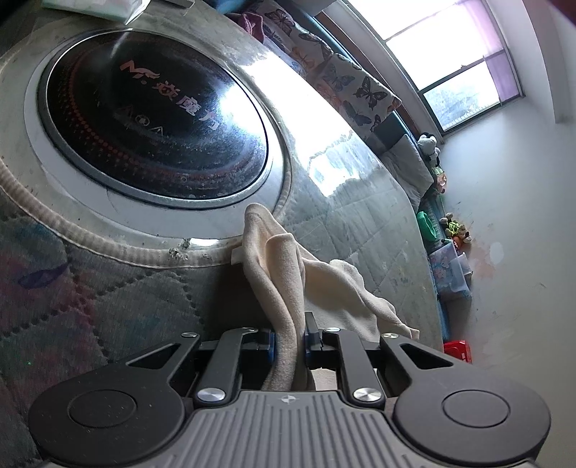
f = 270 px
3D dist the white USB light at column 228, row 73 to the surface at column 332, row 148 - Not in the image.
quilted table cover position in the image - column 364, row 230
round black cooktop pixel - column 155, row 115
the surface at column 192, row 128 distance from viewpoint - 18.9 cm.
